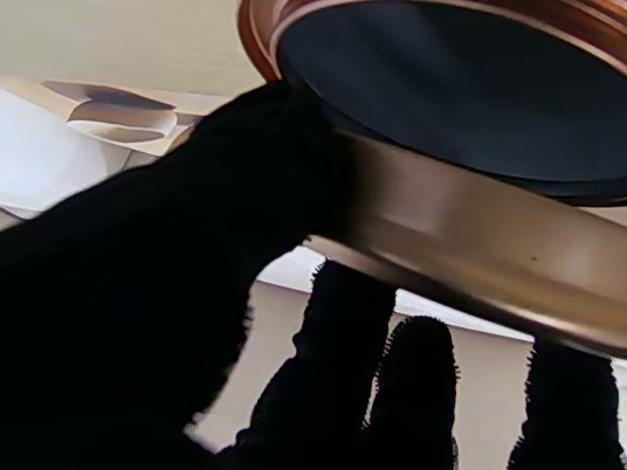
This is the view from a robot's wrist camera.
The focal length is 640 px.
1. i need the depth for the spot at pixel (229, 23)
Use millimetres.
Approximately 482 millimetres.
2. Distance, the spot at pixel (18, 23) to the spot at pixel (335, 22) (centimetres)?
Approximately 63.1 centimetres.
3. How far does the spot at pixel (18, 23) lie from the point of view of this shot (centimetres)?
Approximately 63.5 centimetres.
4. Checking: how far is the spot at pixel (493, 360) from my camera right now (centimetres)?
Approximately 52.2 centimetres.
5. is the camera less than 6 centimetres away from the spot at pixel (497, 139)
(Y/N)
N.
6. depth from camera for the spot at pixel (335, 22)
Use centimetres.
Approximately 11.2 centimetres.
